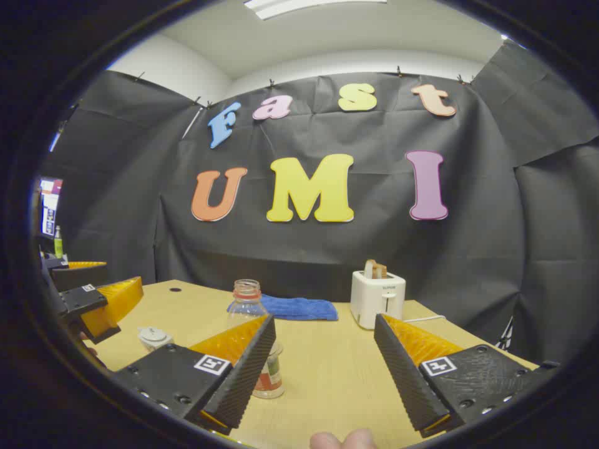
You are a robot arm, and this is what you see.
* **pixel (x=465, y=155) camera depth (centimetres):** 60.0
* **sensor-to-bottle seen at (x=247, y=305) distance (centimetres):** 19.2
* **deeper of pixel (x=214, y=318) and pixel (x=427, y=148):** pixel (x=427, y=148)
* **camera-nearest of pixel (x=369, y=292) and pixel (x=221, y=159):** pixel (x=369, y=292)
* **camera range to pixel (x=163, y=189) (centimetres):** 100.5
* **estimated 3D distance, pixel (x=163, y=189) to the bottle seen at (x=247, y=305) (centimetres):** 116.0
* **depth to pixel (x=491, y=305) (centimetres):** 46.9
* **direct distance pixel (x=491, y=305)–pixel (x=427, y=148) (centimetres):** 78.1
